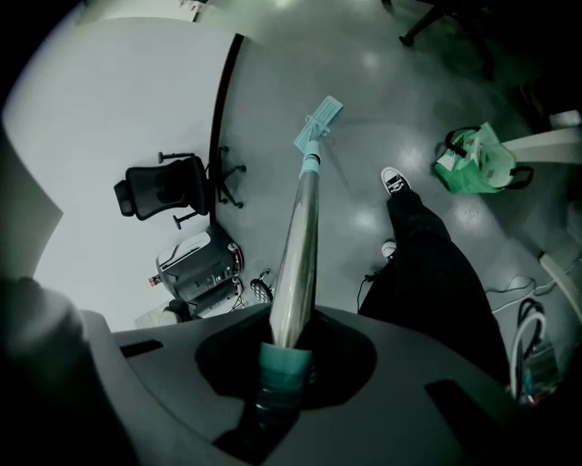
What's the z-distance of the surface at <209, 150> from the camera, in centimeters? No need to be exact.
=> ~131 centimeters
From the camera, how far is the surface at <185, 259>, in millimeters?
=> ~1501 millimeters
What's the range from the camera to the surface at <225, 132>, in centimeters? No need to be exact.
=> ~118 centimeters
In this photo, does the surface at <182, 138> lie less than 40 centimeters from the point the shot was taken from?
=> no
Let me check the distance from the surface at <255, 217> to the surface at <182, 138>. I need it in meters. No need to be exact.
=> ~1.15 meters
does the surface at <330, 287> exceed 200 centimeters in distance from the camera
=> no
